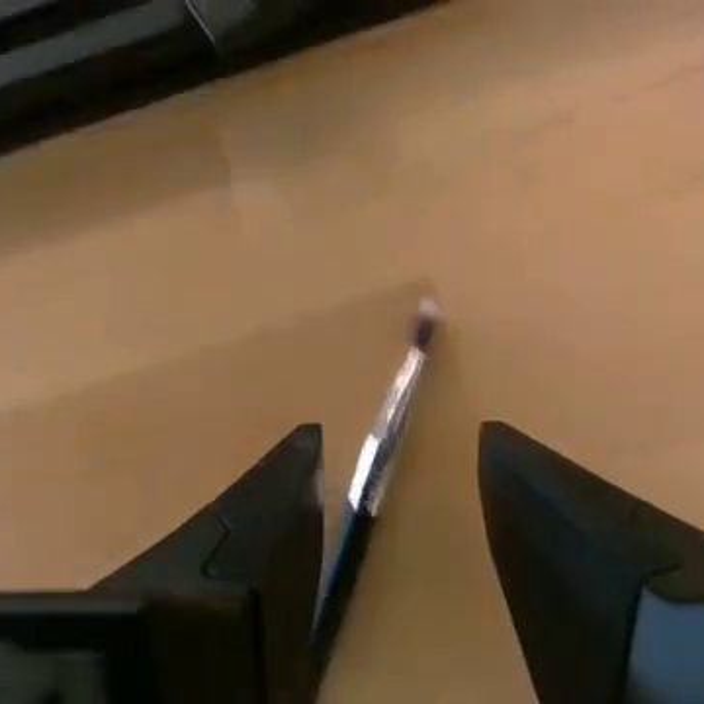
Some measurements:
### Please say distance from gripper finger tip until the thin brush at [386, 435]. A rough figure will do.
My estimate: 0.02 m.

